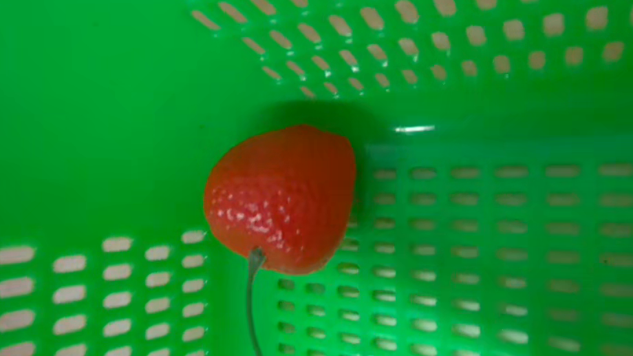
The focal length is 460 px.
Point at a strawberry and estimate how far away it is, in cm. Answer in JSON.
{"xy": [281, 182], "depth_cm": 11.5}
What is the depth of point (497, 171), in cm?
12.2
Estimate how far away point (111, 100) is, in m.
0.107
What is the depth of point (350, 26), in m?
0.094
